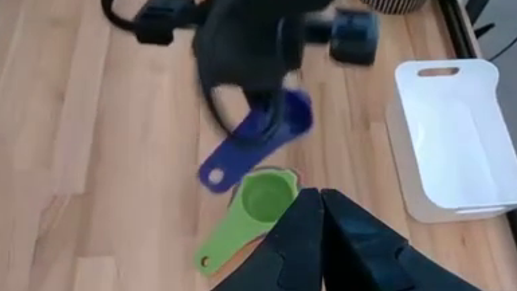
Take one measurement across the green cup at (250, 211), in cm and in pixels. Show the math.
Physical size ~ 13.9 cm
Edges: (203, 271), (285, 169)
Size in pixels = sqrt((285 - 203)**2 + (271 - 169)**2) = 131 px
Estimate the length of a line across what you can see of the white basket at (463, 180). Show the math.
Physical size ~ 14.7 cm
Edges: (394, 151), (505, 126)
Size in pixels = sqrt((505 - 394)**2 + (151 - 126)**2) = 114 px
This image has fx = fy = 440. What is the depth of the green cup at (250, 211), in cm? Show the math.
Depth = focal length * physical size / size in pixels = 440 * 13.9 / 131 = 46.7 cm
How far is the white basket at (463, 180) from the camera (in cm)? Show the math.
Depth = focal length * physical size / size in pixels = 440 * 14.7 / 114 = 56.7 cm
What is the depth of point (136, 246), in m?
0.505
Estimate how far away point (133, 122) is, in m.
0.582
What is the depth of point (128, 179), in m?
0.544
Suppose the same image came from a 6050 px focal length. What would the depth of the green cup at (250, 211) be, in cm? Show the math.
Depth = focal length * physical size / size in pixels = 6050 * 13.9 / 131 = 641.9 cm
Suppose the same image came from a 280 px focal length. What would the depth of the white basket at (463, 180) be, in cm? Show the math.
Depth = focal length * physical size / size in pixels = 280 * 14.7 / 114 = 36.1 cm
